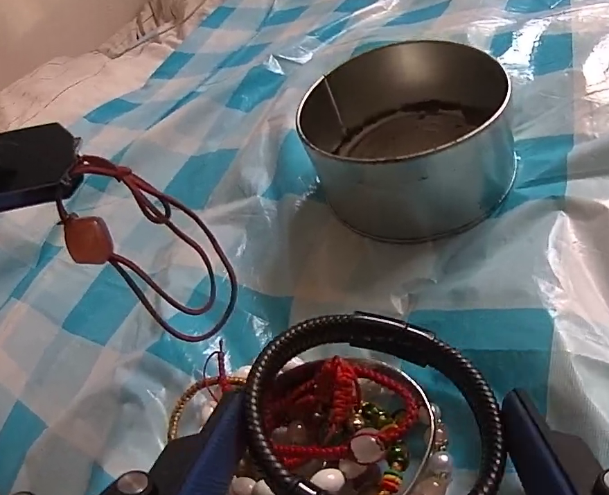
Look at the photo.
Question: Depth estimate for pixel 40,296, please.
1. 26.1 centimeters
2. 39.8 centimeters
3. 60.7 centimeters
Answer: 1. 26.1 centimeters

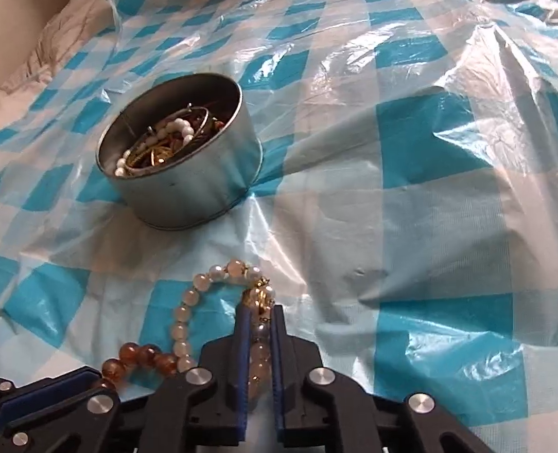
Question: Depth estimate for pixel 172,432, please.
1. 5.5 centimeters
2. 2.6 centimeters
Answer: 1. 5.5 centimeters

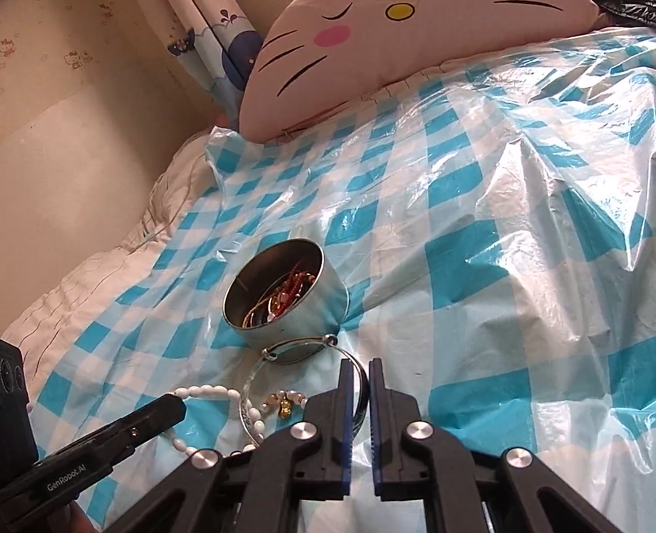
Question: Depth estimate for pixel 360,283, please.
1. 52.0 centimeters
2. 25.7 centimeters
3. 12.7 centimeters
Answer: 2. 25.7 centimeters

